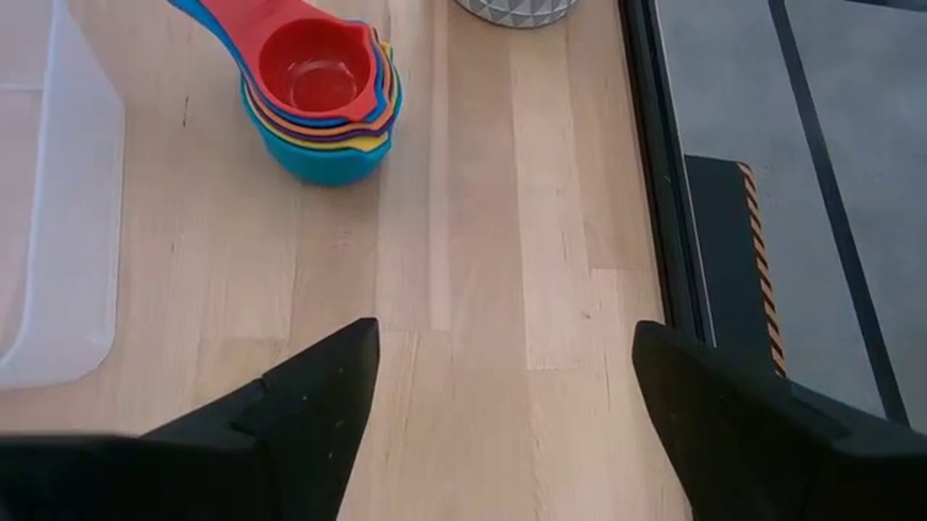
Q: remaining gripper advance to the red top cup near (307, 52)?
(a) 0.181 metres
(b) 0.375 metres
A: a
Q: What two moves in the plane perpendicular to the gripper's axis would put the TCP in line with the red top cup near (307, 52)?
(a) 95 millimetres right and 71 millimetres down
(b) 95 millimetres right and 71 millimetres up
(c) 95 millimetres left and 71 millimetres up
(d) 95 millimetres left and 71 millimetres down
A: c
